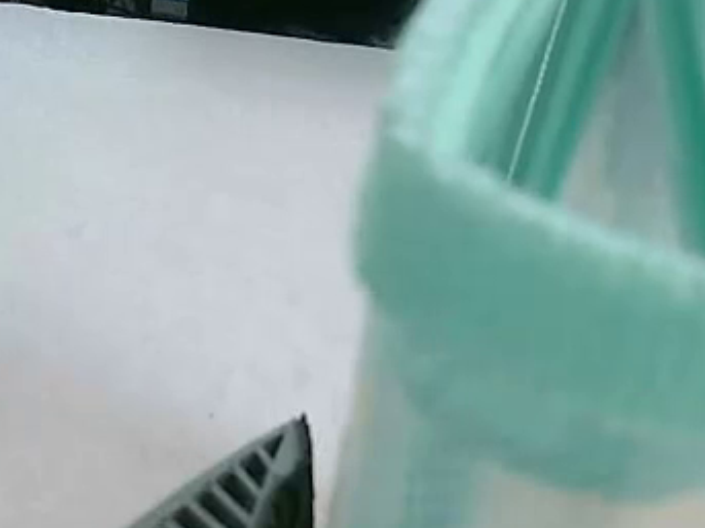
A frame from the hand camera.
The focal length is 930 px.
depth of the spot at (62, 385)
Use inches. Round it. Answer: ~12 in
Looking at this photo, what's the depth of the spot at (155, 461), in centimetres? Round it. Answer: ~29 cm
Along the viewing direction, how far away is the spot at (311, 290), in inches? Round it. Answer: ~14 in
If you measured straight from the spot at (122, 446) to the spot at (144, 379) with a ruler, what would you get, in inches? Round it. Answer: ~1 in
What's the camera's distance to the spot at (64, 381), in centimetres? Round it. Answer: ~31 cm
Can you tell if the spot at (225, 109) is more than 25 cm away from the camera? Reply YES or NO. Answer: YES
